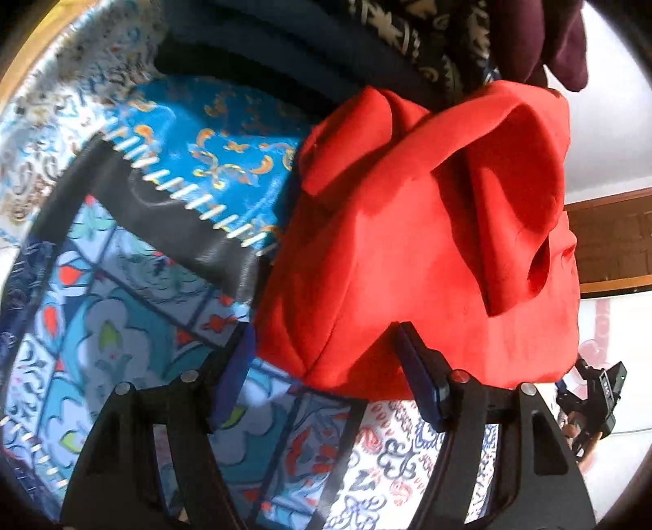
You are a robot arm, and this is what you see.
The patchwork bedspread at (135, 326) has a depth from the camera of 10.4 cm.
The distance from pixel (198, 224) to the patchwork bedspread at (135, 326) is 6.8 cm.
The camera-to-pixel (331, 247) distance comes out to 9.7 cm.
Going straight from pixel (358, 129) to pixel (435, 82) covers 5.3 cm.
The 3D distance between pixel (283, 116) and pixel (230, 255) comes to 10.7 cm.
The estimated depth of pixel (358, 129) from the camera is 11.1 cm.
